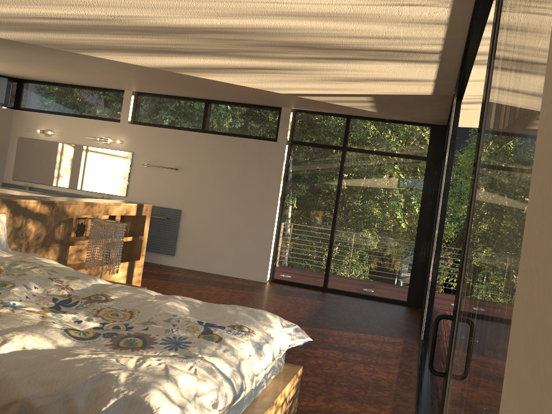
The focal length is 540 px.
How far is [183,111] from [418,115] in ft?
11.6

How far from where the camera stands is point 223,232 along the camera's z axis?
25.8ft

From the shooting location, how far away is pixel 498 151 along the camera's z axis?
3.23 ft

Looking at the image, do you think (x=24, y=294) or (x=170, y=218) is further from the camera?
(x=170, y=218)

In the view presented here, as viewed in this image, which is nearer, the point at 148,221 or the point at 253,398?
the point at 253,398

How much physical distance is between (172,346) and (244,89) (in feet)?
11.7

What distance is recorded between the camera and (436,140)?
283 inches

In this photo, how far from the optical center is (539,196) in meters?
0.40

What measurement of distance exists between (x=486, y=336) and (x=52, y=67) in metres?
5.77

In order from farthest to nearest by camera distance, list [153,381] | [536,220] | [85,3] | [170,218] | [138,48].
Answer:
1. [170,218]
2. [138,48]
3. [85,3]
4. [153,381]
5. [536,220]

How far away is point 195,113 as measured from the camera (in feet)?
26.6

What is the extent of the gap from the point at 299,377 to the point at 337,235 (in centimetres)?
444

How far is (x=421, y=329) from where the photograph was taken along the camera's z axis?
573 centimetres

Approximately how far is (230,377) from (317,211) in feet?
18.2

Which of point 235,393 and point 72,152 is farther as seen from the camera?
point 72,152

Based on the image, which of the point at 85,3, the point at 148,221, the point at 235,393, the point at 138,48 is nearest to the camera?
the point at 235,393

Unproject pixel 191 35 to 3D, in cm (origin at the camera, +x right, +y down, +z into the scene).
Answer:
(-55, -113, 361)

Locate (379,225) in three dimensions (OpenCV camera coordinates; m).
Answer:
(1.42, 0.26, 7.38)

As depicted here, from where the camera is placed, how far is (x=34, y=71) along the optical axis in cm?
676

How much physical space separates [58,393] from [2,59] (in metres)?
4.67

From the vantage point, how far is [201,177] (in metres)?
7.98

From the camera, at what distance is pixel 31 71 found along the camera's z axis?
6.72 metres

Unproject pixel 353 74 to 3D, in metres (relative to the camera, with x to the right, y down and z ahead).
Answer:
(0.66, -1.13, 4.57)
